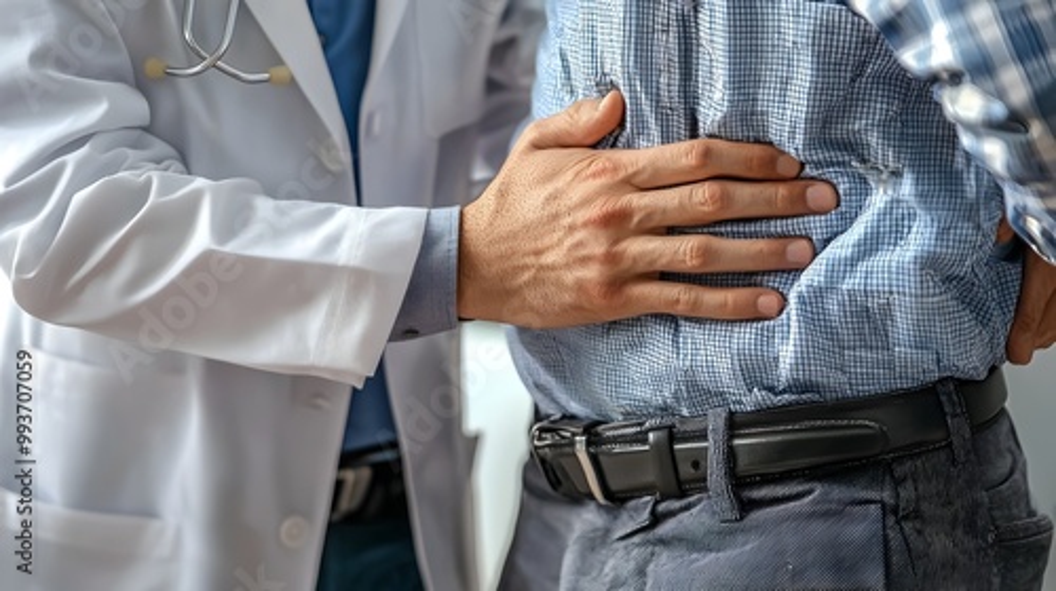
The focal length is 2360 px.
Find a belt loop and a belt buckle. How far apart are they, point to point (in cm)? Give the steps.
Belt loop: at (721, 467), depth ≈ 112.9 cm
Belt buckle: at (577, 446), depth ≈ 120.1 cm
Gap across the image ≈ 6.7 cm
Depth gap = 120.1 - 112.9 = 7.2 cm
Straight-line distance = √(gap across the image² + depth gap²) = √(6.7² + 7.2²) = 9.8 cm
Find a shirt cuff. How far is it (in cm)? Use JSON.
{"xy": [431, 279], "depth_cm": 122.8}
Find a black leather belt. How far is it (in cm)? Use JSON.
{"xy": [752, 442], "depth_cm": 112.5}
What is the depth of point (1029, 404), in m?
1.49
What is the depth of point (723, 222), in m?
1.16
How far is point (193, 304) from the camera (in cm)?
122.9
